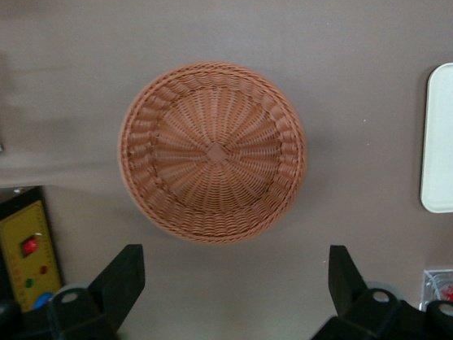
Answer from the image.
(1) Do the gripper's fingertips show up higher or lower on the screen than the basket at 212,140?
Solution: lower
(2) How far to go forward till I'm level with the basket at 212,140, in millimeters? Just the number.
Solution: 372
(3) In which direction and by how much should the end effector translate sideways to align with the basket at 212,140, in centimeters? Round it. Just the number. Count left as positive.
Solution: 7
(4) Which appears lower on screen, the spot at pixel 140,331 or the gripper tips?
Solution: the spot at pixel 140,331
